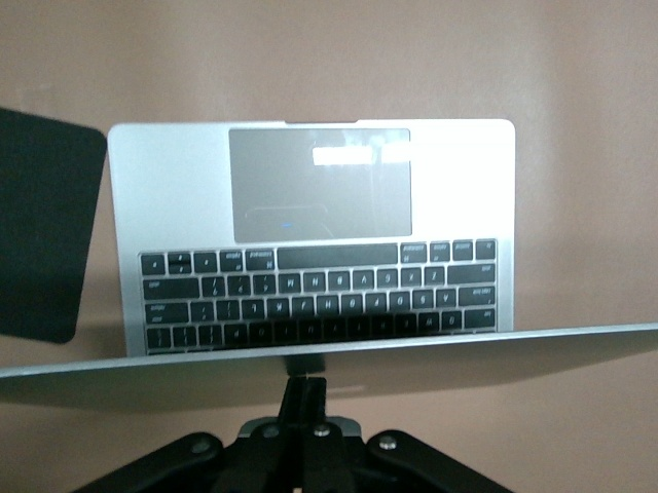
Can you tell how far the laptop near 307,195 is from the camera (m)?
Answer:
0.298
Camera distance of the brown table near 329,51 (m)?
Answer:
0.297
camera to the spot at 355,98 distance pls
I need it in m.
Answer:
0.301
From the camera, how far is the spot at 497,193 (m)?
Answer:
0.314
